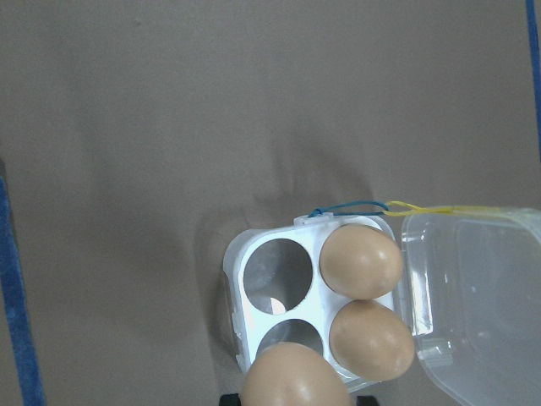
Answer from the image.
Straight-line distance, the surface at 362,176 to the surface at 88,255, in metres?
Roughly 0.180 m.
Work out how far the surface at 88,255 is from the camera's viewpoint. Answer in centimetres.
Depth: 21.3 cm.
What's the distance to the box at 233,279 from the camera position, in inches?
The camera is 8.4 in from the box at 233,279.
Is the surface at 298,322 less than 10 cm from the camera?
Nope
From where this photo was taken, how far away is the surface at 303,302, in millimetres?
I'd estimate 232 mm.
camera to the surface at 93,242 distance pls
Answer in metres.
I'd say 0.213 m.
